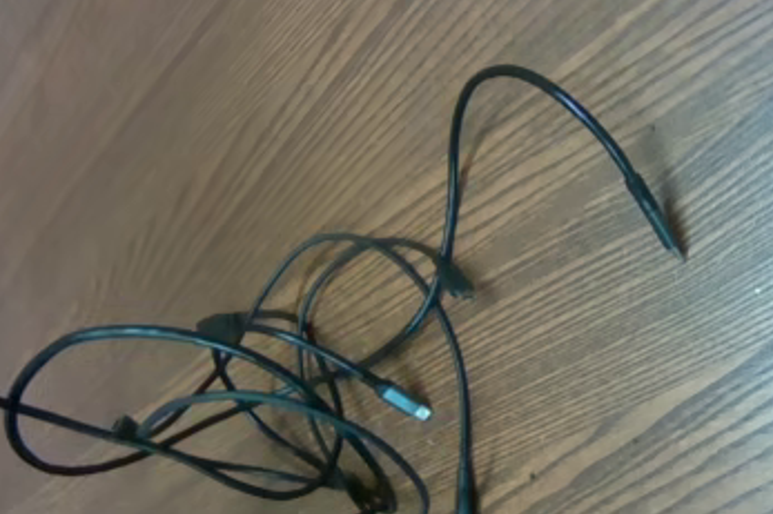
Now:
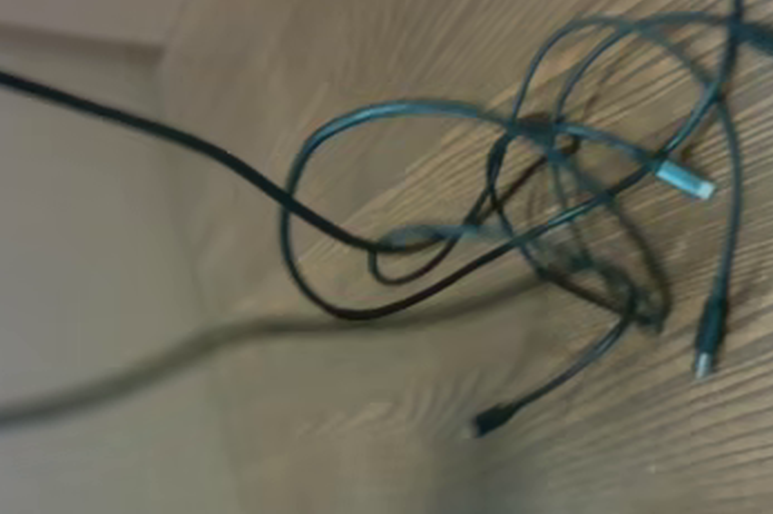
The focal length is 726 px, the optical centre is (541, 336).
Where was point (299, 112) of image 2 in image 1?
[46, 331]
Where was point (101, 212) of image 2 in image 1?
out of view
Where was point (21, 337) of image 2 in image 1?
out of view
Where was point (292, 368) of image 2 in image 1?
out of view
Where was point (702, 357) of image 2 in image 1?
out of view
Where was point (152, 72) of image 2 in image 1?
out of view
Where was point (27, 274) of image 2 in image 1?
out of view
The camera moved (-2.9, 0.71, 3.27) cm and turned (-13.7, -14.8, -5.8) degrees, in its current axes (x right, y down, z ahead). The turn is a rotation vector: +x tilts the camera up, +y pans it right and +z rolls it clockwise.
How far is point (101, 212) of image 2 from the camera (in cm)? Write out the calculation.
Match in image 1: out of view, so can't triangulate
Depth ≈ 93.2 cm
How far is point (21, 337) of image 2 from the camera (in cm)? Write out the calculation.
Match in image 1: out of view, so can't triangulate
Depth ≈ 84.5 cm
